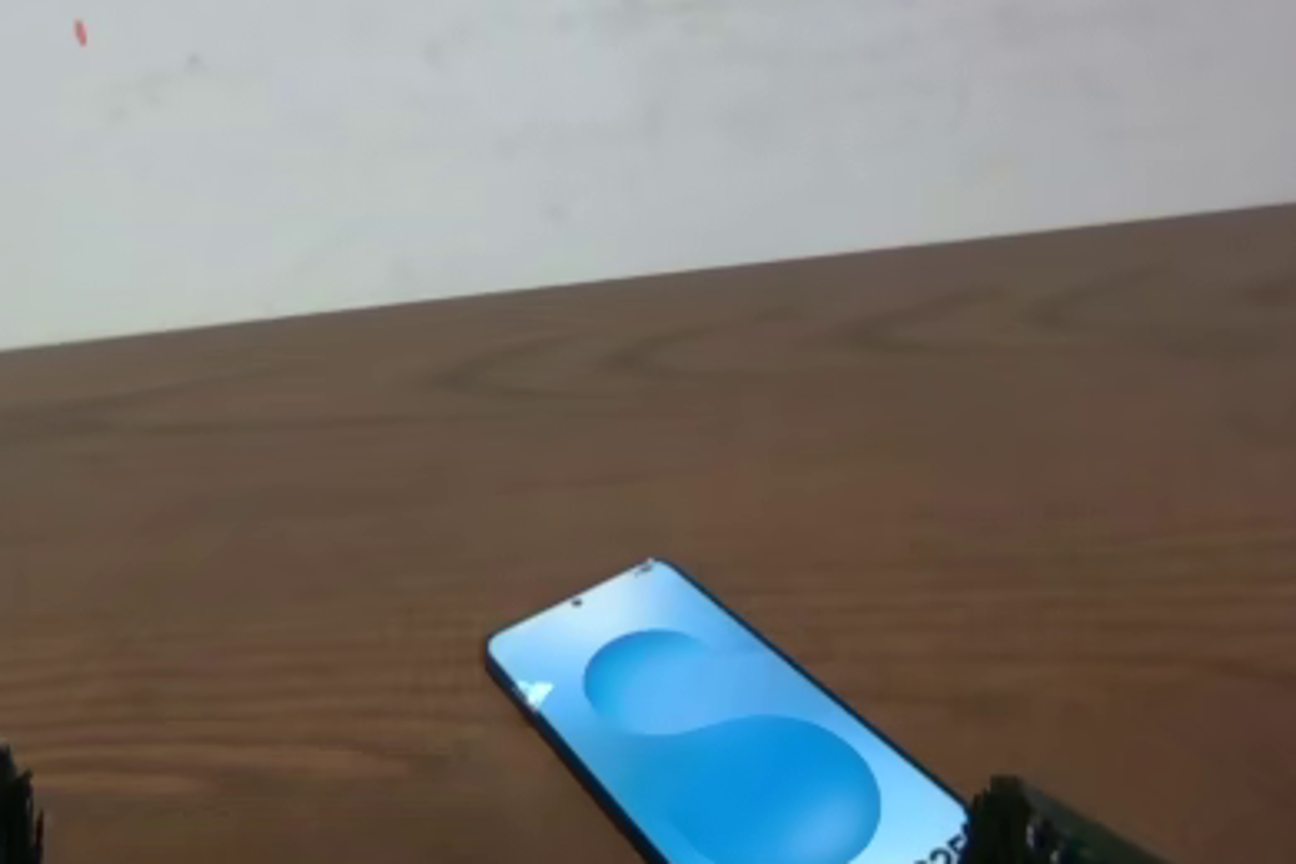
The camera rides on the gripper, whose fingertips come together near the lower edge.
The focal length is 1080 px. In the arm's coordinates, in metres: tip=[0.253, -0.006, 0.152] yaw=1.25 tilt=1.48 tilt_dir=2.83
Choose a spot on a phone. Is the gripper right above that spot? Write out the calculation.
Phone: at (799, 832)
Spot straight below the gripper: below the image
Error right in the image ≈ 0.062 m
Error up in the image ≈ 0.122 m
Image right, in the arm's axes = (cos(yaw), sin(yaw)) = (cos(1.25), sin(1.25)) = (0.315, 0.949)
Image up, in the arm's axes = (-sin(yaw), cos(yaw)) = (-0.949, 0.315)
Move = error right × image right + error up × image up = 0.062 × (0.315, 0.949) + 0.122 × (-0.949, 0.315) = (-0.096, 0.097) m
Goal = tip + move = (0.253, -0.006) + (-0.096, 0.097) = (0.157, 0.091) m
Length of the move = √((-0.096)² + 0.097²) = 0.136 m
Lined up (within 0.02 m)? 0.136 ≥ 0.02, so no
